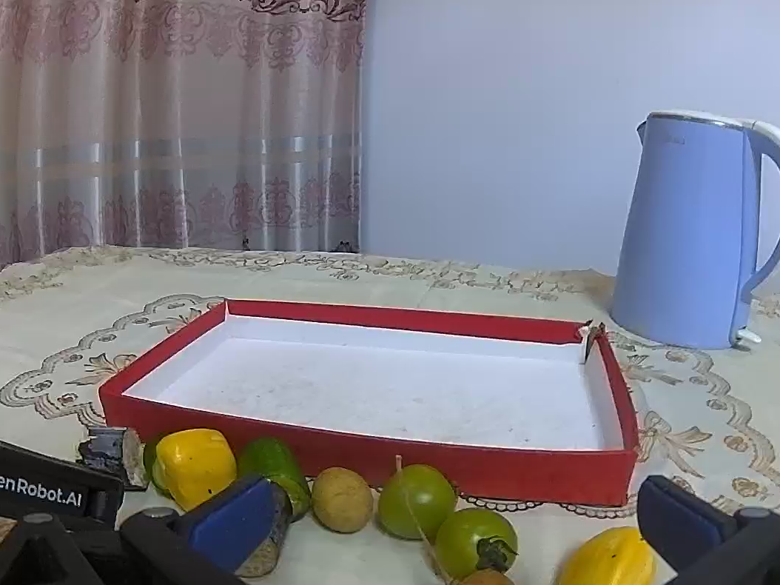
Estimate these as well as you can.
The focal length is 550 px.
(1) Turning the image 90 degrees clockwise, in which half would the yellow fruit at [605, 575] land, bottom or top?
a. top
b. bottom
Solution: b
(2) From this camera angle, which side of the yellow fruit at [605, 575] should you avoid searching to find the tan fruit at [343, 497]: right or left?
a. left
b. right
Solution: b
